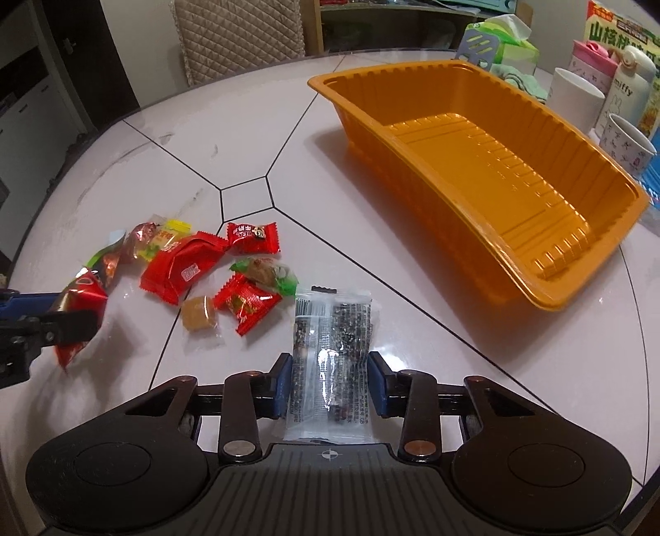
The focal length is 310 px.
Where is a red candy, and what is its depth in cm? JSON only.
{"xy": [248, 239], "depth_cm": 20.9}
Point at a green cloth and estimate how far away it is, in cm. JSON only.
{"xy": [526, 82], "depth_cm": 34.3}
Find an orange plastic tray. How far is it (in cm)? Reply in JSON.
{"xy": [479, 158], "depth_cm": 26.9}
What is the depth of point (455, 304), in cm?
19.4
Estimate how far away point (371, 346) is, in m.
0.185
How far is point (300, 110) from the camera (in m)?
0.339
